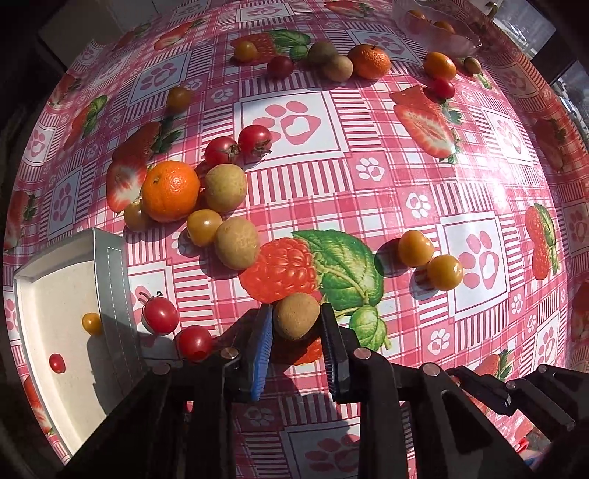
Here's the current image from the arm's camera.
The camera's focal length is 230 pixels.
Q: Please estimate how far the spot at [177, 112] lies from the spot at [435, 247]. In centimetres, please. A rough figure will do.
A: 23cm
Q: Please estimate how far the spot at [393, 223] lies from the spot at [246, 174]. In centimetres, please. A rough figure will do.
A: 10cm
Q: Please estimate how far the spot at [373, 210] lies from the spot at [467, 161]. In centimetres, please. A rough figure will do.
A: 11cm
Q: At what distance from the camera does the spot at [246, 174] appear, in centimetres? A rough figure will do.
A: 14cm
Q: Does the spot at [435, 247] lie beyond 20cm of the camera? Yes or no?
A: no
